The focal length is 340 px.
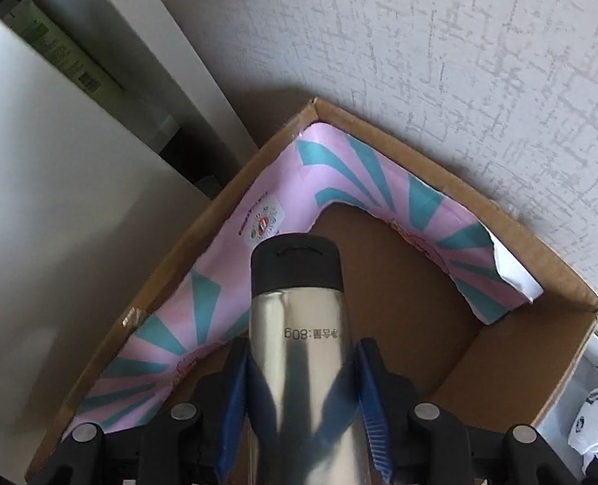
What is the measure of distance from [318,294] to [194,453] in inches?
2.47

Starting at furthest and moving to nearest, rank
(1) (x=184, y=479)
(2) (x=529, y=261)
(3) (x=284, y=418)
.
(2) (x=529, y=261) > (3) (x=284, y=418) > (1) (x=184, y=479)

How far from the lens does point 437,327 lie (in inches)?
7.24

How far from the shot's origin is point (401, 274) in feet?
0.648

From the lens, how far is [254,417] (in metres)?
0.092

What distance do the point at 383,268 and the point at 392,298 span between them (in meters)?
0.020

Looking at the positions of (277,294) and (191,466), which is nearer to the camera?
(191,466)

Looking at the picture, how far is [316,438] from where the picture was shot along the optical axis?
81 mm

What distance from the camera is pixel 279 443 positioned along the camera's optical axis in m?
0.082

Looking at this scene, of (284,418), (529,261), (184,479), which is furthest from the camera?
(529,261)

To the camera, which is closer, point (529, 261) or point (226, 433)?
point (226, 433)

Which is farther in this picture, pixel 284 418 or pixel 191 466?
pixel 284 418

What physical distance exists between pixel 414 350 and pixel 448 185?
104mm

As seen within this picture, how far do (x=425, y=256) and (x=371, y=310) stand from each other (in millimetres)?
47

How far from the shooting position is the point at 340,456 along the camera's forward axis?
7.9cm

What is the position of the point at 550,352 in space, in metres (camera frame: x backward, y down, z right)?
(-0.104, 0.044, 0.104)

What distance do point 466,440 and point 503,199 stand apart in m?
0.105

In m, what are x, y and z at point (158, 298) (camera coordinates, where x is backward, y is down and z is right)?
(-0.157, 0.027, -0.071)

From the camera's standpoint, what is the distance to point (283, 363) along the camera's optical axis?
0.313 feet

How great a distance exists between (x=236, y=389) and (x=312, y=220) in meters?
0.139

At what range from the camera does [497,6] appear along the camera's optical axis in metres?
0.059

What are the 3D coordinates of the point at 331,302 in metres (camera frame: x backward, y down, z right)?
(-0.109, 0.020, 0.011)

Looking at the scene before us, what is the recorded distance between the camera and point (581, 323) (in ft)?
0.311
